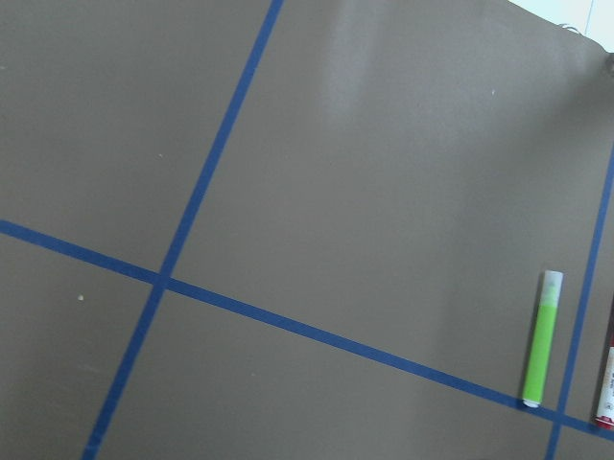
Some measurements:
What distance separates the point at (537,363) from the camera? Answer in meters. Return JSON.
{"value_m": 0.428}
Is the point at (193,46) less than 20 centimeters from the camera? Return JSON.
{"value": false}
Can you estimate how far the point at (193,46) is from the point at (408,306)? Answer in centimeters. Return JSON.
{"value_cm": 30.6}
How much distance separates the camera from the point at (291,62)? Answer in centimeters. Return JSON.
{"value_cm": 41.6}
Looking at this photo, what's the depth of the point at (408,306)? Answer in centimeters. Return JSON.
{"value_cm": 41.5}
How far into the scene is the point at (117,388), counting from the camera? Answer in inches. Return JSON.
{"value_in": 13.9}
